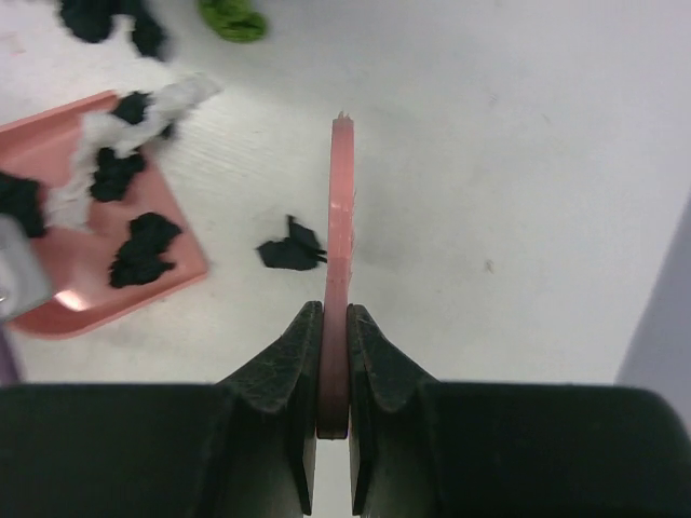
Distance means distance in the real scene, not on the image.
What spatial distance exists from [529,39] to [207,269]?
0.330 m

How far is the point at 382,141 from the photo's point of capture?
13.59 inches

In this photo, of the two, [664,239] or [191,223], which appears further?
[664,239]

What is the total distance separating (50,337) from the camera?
298 millimetres

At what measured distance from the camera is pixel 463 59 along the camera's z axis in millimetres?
349

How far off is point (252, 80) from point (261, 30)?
35 mm

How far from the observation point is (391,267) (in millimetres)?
362

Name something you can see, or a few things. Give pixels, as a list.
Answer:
- thin pink brush [340, 206]

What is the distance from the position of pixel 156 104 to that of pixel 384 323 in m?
0.245

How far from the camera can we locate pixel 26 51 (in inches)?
11.28

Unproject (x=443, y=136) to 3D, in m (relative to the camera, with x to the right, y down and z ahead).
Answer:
(0.084, -0.101, 0.355)

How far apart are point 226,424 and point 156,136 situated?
0.320m

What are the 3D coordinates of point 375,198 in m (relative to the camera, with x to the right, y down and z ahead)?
(0.026, -0.049, 0.351)

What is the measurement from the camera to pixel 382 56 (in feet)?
1.101

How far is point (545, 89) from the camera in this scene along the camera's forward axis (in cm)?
36.8

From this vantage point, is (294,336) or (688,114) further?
(688,114)

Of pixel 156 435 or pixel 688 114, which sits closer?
pixel 156 435

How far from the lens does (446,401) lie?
3.3 centimetres
